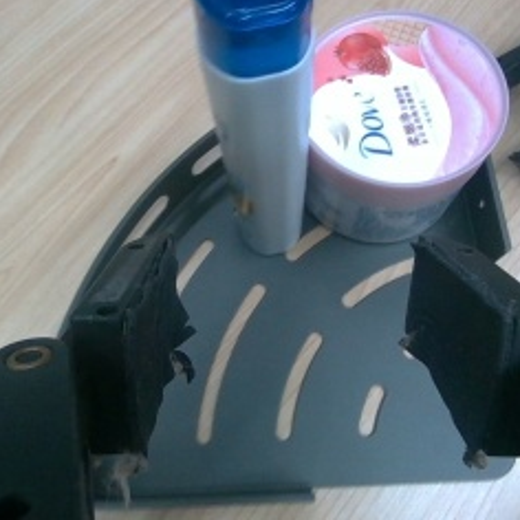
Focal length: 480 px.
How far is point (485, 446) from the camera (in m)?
0.079
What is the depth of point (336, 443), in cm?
23.7
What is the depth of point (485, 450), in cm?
7.9
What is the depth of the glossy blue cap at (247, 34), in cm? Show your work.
Physical size ~ 2.9 cm
Edge pixels: (199, 34), (309, 34)
Apparent size = 309 - 199 = 110 px
Distance from the camera = focal length * physical size / apparent size = 480 * 2.9 / 110 = 12.7 cm
